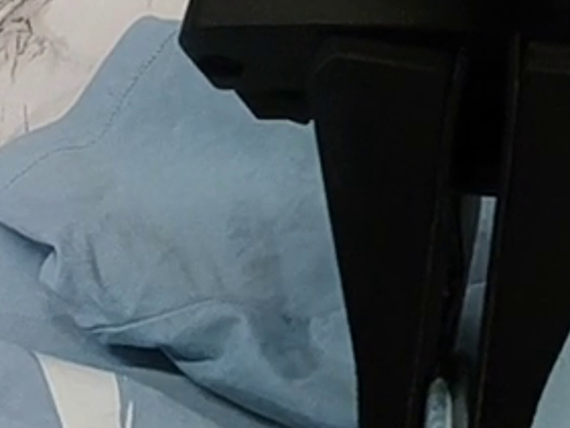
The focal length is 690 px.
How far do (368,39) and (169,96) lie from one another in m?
0.165

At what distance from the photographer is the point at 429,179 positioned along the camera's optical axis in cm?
8.7

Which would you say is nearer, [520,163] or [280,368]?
[520,163]

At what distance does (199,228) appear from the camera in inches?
8.35

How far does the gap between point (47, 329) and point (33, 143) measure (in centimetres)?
7.4

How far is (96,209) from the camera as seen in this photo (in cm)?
21.6

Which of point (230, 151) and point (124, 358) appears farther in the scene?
point (230, 151)

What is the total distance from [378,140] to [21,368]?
14.6 cm

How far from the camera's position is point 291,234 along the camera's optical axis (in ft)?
0.679

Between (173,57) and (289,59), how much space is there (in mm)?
167

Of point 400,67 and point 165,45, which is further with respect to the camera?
point 165,45

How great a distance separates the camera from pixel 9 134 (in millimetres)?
253

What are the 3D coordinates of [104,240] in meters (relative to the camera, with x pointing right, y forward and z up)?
(-0.053, 0.198, -0.007)

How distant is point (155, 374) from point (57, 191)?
0.246 ft

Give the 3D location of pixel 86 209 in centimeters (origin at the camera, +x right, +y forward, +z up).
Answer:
(-6.4, 21.5, 0.2)

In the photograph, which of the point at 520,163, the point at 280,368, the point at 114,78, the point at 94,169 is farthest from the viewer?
the point at 114,78

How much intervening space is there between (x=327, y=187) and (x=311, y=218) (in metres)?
0.118

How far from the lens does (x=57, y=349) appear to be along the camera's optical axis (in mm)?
192

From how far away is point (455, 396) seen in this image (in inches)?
3.65

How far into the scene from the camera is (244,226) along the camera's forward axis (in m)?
0.211

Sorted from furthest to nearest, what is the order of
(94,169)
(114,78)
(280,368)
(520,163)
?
(114,78) > (94,169) > (280,368) > (520,163)

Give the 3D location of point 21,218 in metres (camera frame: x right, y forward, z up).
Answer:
(-0.087, 0.216, 0.000)

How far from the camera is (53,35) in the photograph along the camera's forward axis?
287mm
